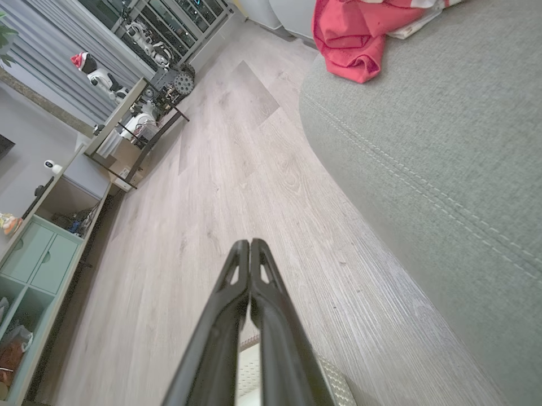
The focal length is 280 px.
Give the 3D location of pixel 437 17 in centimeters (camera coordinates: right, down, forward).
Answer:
(15.7, -17.4, 27.3)

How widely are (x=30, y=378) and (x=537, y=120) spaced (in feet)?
5.830

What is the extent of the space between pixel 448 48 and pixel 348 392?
490mm

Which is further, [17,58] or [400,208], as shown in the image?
[17,58]

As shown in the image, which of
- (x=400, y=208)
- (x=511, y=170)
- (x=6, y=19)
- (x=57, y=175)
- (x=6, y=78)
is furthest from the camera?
(x=6, y=19)

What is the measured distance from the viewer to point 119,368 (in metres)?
0.994

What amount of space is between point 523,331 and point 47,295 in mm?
1877

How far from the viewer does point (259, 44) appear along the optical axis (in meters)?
2.227

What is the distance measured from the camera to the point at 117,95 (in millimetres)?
3045

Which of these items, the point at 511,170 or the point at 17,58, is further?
the point at 17,58

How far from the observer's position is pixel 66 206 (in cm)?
212.3

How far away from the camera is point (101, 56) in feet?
10.657

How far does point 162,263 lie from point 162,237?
0.654ft

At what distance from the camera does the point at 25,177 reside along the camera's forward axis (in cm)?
211.0

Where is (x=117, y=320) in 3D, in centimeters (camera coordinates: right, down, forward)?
(-69.0, 53.1, 121.8)

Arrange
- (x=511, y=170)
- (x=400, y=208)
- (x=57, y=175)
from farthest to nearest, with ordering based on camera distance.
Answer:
(x=57, y=175), (x=400, y=208), (x=511, y=170)

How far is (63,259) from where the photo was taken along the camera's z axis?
5.240 feet

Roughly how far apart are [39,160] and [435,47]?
303.4 centimetres

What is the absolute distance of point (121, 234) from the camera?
188.6 cm

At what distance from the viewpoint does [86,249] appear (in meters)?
2.239

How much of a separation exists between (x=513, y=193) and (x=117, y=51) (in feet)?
13.522

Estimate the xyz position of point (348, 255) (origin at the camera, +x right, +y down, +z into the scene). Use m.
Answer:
(0.171, 0.117, 0.648)
